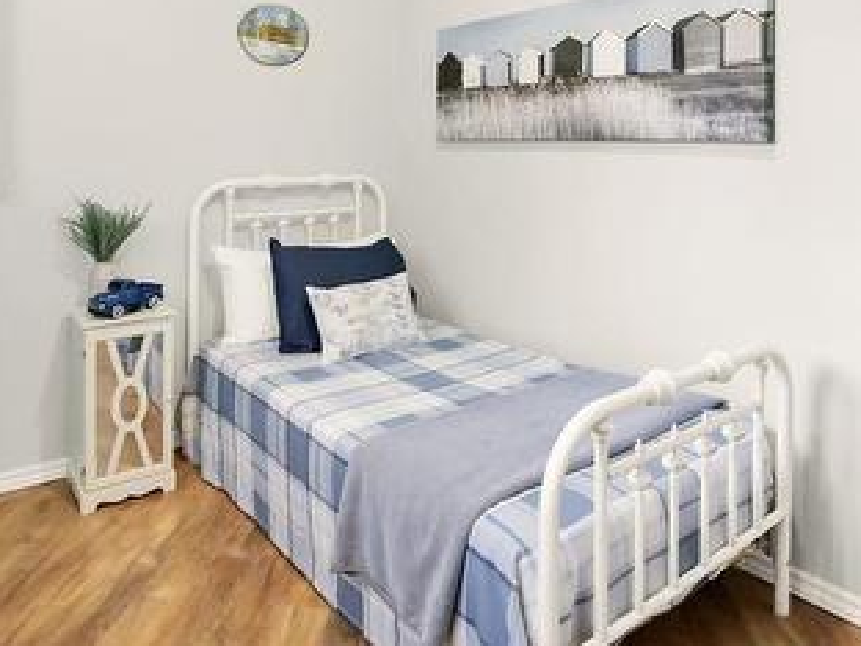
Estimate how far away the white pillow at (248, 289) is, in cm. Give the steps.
Edges: (240, 248), (251, 343)
Real size: about 37.7 cm
Size in pixels = sqrt((251 - 240)^2 + (343 - 248)^2) = 96 px
Focal length: about 830 px
Distance from the camera = focal length * real size / size in pixels = 830 * 37.7 / 96 = 325.9 cm
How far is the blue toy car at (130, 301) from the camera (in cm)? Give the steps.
Edges: (87, 306), (163, 287)
Real size: about 27.9 cm
Size in pixels = sqrt((163 - 87)^2 + (306 - 287)^2) = 78 px
Distance from the camera = focal length * real size / size in pixels = 830 * 27.9 / 78 = 296.9 cm
